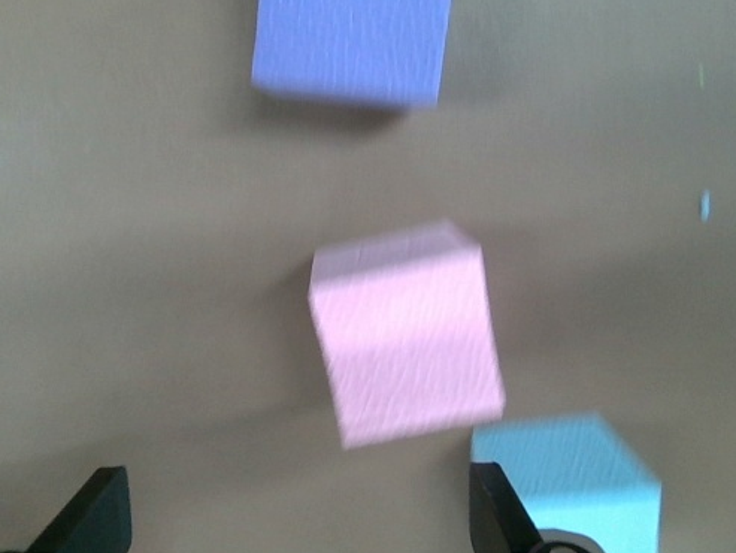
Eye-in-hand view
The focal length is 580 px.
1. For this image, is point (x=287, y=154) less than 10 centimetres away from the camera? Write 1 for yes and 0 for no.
0
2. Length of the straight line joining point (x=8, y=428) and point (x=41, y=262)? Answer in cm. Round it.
approx. 9 centimetres
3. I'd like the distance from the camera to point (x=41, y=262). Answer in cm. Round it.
approx. 25 centimetres
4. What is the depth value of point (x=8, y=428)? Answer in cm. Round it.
approx. 27 centimetres
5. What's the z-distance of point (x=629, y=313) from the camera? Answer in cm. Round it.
approx. 27 centimetres
